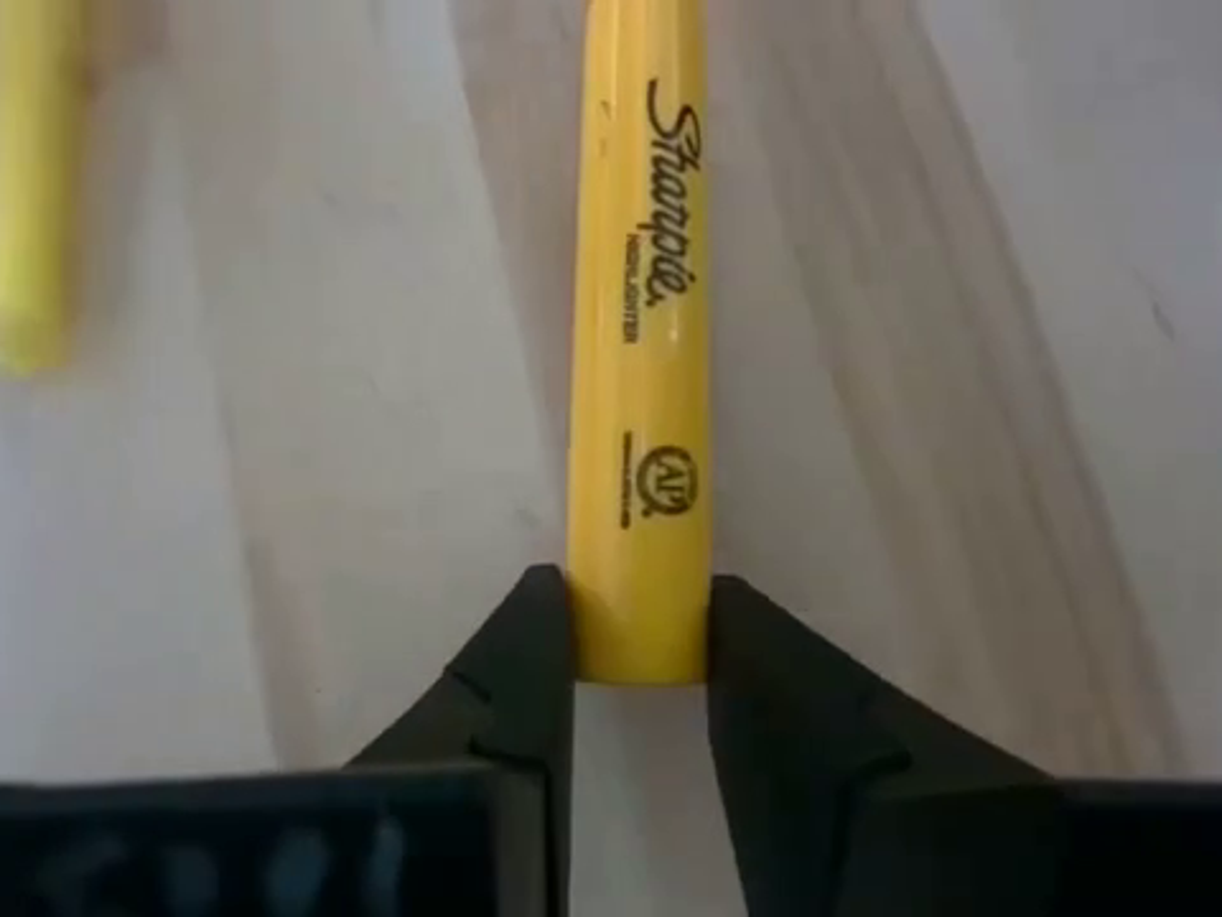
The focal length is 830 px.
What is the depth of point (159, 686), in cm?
10.9
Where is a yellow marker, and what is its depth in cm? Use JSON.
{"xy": [642, 436], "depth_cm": 10.1}
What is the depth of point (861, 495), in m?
0.11
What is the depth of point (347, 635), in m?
0.11
